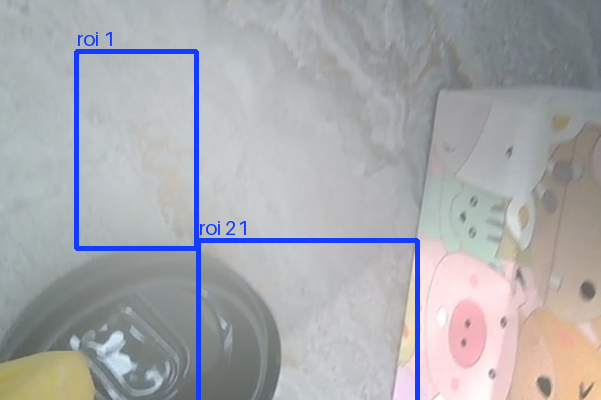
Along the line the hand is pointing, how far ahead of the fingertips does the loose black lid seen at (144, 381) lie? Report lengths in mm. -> 70 mm
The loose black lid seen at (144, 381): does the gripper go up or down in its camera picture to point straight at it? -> down
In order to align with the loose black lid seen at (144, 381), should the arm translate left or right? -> left
